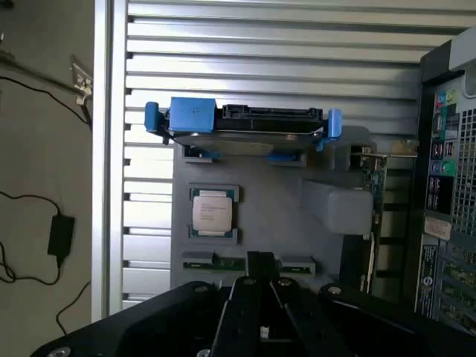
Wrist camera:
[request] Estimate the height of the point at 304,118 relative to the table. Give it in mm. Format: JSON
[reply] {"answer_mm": 158}
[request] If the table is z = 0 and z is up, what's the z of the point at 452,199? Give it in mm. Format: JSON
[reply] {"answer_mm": 60}
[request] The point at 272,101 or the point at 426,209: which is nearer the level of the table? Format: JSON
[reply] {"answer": "point at 272,101"}
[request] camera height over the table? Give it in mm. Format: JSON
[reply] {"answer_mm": 337}
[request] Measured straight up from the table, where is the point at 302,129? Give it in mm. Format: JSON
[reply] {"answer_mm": 159}
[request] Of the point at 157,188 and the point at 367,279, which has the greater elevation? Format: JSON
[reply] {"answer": "point at 367,279"}
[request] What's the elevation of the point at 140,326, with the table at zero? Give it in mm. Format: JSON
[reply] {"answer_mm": 256}
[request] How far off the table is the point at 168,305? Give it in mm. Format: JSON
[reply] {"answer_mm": 248}
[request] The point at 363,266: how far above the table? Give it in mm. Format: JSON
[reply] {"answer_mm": 80}
